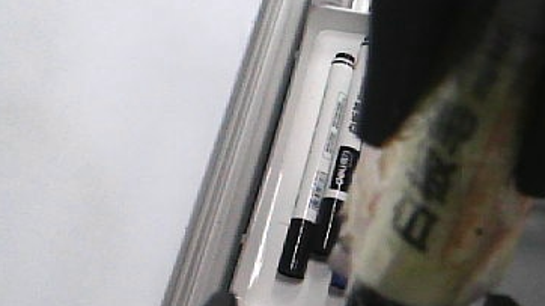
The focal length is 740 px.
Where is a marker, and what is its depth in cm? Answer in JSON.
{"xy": [298, 244], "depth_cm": 41.4}
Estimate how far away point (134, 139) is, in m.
0.25
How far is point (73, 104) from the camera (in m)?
0.24
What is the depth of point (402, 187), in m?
0.10
